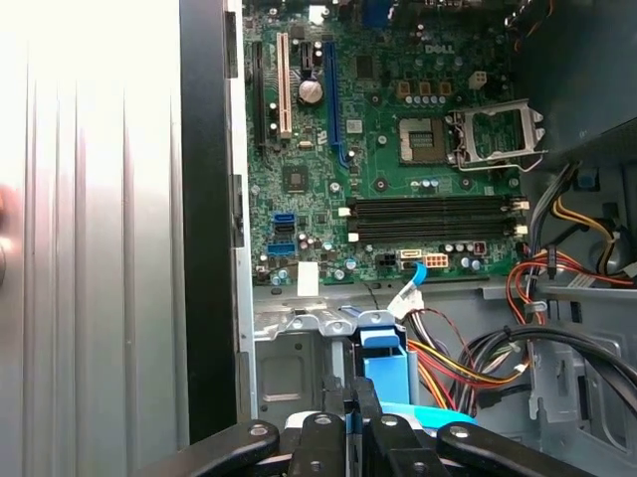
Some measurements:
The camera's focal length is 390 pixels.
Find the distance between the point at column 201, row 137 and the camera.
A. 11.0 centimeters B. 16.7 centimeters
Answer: B
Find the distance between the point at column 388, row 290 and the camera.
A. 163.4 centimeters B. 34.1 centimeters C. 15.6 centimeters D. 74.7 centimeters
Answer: B
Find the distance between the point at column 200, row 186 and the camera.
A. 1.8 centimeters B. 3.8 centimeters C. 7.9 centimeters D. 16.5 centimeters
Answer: D
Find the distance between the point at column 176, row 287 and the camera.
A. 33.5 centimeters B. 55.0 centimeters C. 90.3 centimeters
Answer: A
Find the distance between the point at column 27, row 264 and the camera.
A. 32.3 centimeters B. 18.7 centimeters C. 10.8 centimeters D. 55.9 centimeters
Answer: A
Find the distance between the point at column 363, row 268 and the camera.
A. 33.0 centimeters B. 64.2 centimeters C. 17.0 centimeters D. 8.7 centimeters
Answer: A
